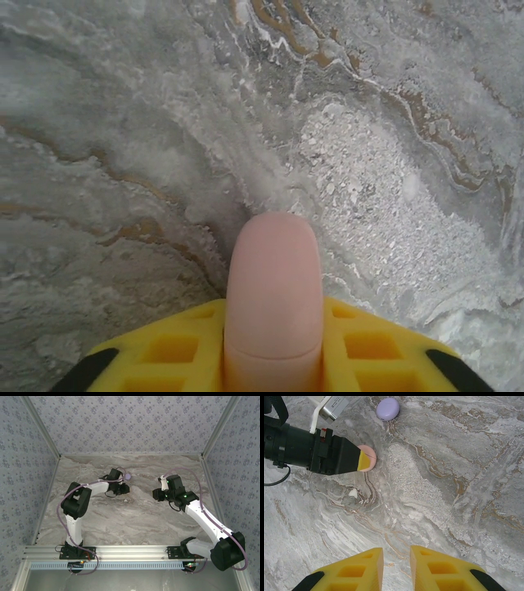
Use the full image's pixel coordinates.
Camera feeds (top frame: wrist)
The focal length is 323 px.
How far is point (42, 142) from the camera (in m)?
0.071
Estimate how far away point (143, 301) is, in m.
0.087
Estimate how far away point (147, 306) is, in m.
0.088
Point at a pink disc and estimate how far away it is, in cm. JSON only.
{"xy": [273, 286], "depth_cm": 6.2}
